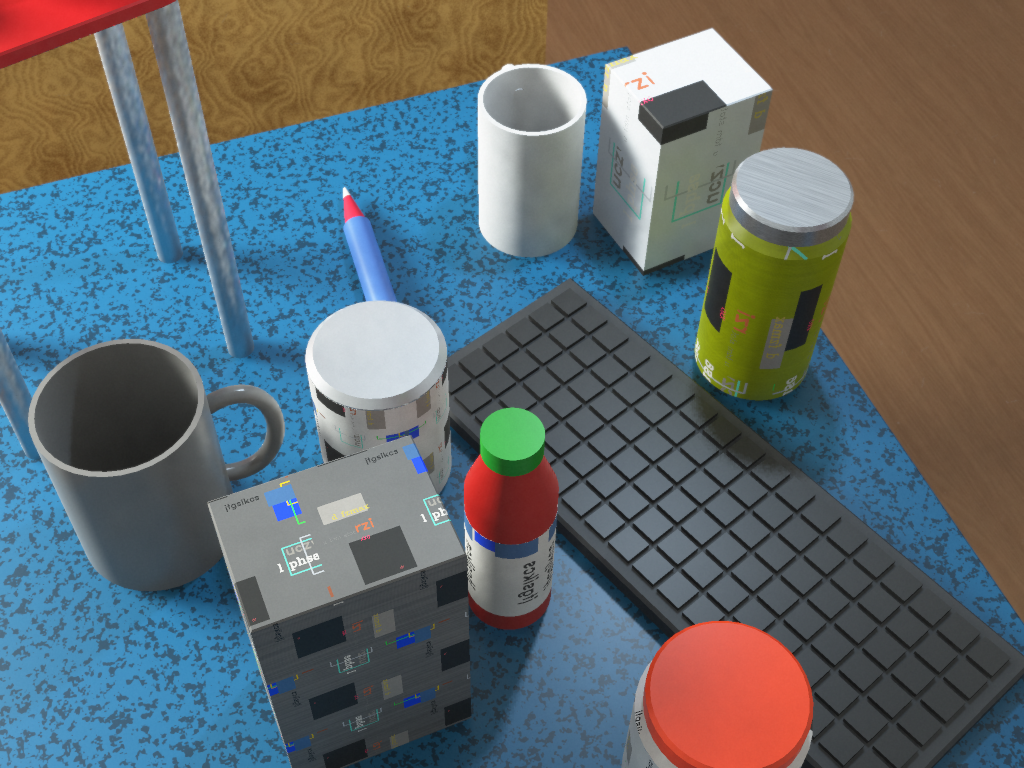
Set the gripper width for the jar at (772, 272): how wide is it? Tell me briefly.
The jar at (772, 272) has a width of 2.7 inches.

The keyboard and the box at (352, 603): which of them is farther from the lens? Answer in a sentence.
Looking at the keyboard and the box at (352, 603), the one further back is the keyboard.

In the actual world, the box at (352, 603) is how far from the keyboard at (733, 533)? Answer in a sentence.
The segment joining the box at (352, 603) and the keyboard at (733, 533) has a length of 10.5 inches.

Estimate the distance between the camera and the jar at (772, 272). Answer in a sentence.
Seen from the camera, the jar at (772, 272) lies at a depth of 28.1 inches.

